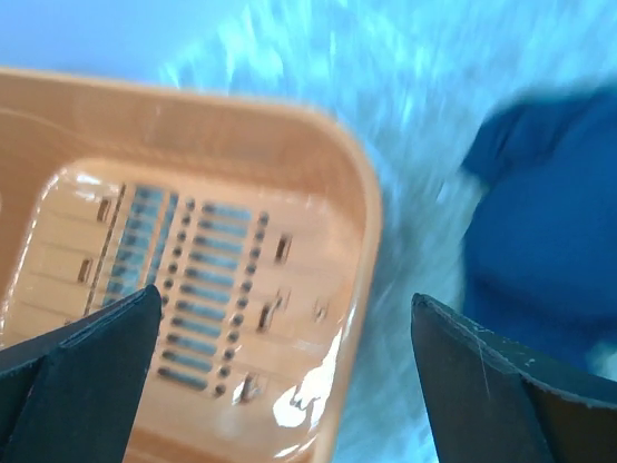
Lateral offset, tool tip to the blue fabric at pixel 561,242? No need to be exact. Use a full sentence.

To line the gripper up with the blue fabric at pixel 561,242, it needs to move 19 cm to the right.

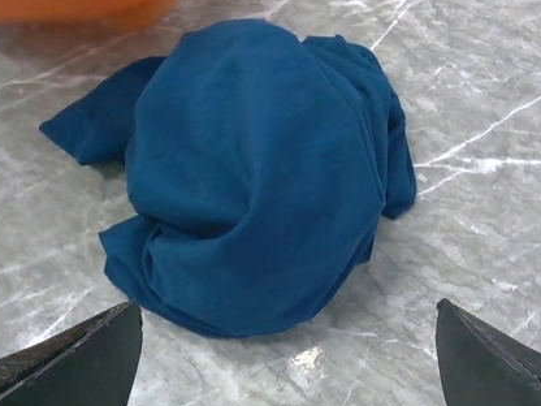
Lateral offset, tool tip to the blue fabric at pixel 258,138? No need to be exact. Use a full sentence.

To line the gripper up with the blue fabric at pixel 258,138, it needs to move 2 cm to the left.

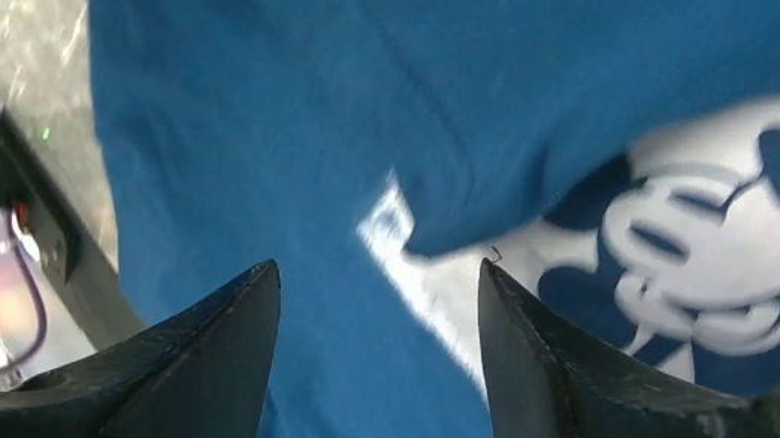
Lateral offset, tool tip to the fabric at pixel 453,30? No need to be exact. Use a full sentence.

To line the gripper up with the fabric at pixel 453,30, it needs to move 2 cm to the right.

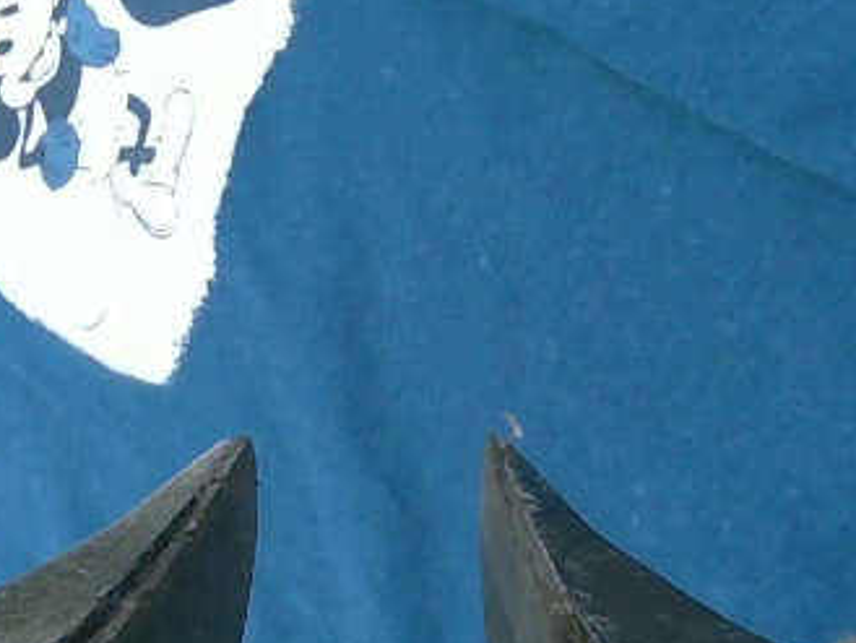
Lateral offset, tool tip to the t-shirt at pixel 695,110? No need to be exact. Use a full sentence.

To line the gripper up with the t-shirt at pixel 695,110, it needs to move 7 cm to the right.

